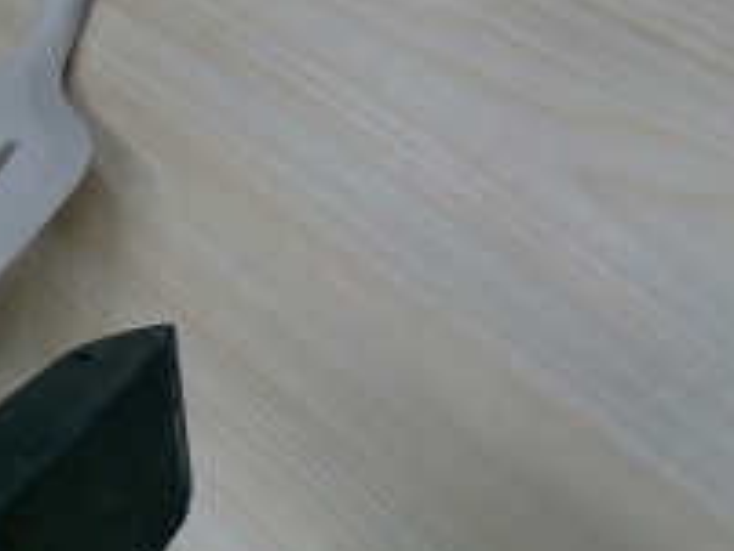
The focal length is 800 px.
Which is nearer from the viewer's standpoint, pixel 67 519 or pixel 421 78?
pixel 67 519

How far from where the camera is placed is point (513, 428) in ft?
0.59

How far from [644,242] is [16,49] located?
0.617 feet

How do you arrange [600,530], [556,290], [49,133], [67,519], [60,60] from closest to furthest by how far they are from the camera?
[67,519]
[600,530]
[556,290]
[49,133]
[60,60]

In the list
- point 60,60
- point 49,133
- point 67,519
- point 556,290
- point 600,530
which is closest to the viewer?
point 67,519

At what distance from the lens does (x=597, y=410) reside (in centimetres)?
17.9

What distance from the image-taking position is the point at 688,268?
189 mm

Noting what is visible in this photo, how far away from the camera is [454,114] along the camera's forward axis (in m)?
0.22

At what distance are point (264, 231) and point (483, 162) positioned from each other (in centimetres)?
6.1

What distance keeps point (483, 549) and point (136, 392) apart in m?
0.11

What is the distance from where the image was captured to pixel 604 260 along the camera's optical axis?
7.66 inches

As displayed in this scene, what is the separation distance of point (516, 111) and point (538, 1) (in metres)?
0.04

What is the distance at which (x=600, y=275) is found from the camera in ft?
0.63

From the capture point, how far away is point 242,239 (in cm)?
21.7

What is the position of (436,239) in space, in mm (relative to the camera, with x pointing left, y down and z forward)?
(-19, -9, 206)

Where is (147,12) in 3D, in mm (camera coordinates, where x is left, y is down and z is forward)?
(66, -81, 259)

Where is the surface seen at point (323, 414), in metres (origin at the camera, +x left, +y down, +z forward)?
(0.010, 0.033, 0.192)

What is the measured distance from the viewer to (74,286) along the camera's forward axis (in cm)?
22.0

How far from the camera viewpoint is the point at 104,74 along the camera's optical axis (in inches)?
9.87

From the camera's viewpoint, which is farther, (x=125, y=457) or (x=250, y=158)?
(x=250, y=158)

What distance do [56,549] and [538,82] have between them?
18.5 centimetres

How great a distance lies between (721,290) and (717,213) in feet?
0.07

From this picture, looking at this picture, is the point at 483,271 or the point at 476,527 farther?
the point at 483,271
